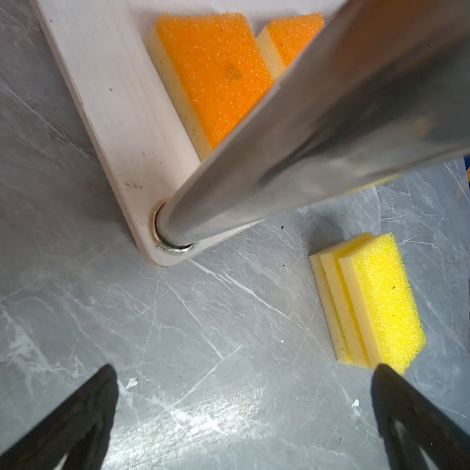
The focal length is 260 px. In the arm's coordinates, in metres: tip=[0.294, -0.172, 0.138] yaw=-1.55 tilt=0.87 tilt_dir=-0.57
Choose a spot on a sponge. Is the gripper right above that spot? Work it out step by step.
Sponge: at (371, 265)
Where the gripper would land: (155, 336)
Gap right in the picture ≈ 0.182 m
Gap up in the picture ≈ 0.053 m
Picture right, in the arm's axes = (cos(yaw), sin(yaw)) = (cos(-1.55), sin(-1.55)) = (0.021, -1.000)
Picture up, in the arm's axes = (-sin(yaw), cos(yaw)) = (1.000, 0.021)
Move = gap right · picture right + gap up · picture up = 0.182 · (0.021, -1.000) + 0.053 · (1.000, 0.021) = (0.057, -0.181) m
New position = tip + move = (0.294, -0.172) + (0.057, -0.181) = (0.351, -0.353) m
Distance to move = √(0.057² + (-0.181)²) = 0.190 m
Lined up (within 0.02 m)? 0.190 ≥ 0.02, so no
